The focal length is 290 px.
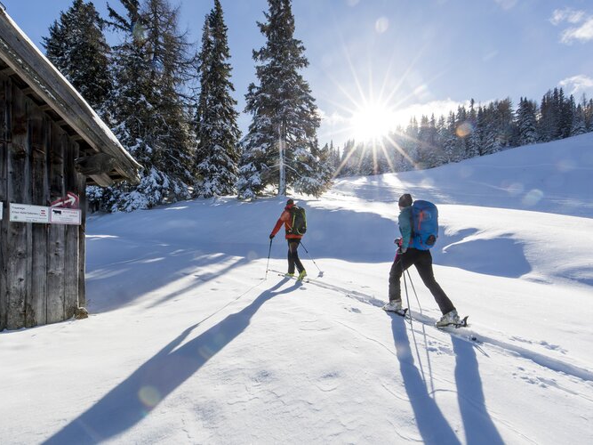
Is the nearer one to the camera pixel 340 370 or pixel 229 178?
pixel 340 370

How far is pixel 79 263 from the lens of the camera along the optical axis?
504 centimetres

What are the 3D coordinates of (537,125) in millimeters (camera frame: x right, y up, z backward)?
(59220, 23763, -71871)

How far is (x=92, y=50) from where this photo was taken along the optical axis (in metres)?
21.8

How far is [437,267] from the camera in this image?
815 cm

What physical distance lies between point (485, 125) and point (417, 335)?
85295 millimetres

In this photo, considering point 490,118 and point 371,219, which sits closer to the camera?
point 371,219

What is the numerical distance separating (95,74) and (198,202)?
533 inches

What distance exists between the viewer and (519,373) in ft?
9.89

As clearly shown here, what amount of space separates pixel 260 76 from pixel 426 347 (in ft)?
63.1

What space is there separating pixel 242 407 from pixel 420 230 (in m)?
3.41

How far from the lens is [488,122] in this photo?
71.9 m

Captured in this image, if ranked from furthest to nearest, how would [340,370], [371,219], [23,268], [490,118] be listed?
1. [490,118]
2. [371,219]
3. [23,268]
4. [340,370]

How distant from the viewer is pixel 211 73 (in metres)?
23.3

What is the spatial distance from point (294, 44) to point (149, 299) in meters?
18.3

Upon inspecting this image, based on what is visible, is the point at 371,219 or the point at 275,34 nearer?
the point at 371,219

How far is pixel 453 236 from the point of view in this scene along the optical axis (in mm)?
10066

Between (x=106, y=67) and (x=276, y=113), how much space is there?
1535 cm

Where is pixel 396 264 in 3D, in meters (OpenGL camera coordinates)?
(1.64, -0.69, -4.75)

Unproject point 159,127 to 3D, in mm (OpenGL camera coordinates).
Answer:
(-9737, 6730, -20341)

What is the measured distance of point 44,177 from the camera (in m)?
4.58

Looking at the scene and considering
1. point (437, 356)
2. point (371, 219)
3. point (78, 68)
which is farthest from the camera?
point (78, 68)

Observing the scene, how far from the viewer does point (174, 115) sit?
2133 centimetres
